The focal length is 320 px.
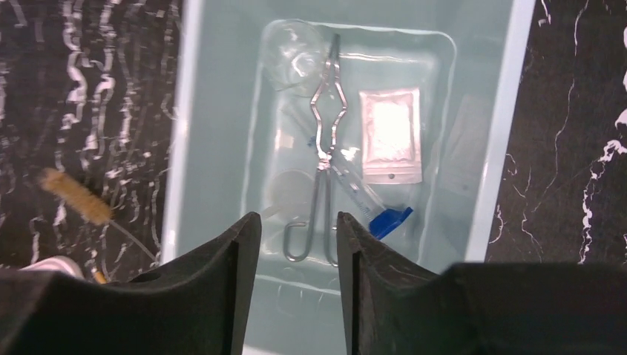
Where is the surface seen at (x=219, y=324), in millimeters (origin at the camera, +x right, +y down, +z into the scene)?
(-25, 39, 85)

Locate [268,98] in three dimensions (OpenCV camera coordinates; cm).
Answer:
(-4.6, -8.2, 33.4)

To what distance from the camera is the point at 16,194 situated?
42.9cm

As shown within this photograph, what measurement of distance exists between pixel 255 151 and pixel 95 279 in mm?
291

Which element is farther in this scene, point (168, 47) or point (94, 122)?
point (94, 122)

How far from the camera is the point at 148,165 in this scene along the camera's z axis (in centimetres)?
39.1

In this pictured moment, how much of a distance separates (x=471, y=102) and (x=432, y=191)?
0.343ft

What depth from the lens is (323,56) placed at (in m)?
0.329

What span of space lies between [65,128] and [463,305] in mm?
506

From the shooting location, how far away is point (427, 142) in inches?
12.75

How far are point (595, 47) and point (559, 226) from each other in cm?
17.2

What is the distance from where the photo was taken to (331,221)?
0.350 meters

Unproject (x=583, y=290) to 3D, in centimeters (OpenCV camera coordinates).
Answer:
(2.8, 1.2, 3.2)

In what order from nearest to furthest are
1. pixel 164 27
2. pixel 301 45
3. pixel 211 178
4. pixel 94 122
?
pixel 211 178
pixel 301 45
pixel 164 27
pixel 94 122

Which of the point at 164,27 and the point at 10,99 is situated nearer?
the point at 164,27

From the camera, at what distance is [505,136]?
190mm

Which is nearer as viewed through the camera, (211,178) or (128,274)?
(211,178)

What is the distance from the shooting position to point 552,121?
12.20 inches

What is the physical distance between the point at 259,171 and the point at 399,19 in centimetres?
19.7

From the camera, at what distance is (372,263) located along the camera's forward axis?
8.3 cm

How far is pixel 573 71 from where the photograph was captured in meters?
0.304

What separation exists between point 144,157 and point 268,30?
21.8 centimetres

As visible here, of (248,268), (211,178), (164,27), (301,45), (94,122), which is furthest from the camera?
(94,122)
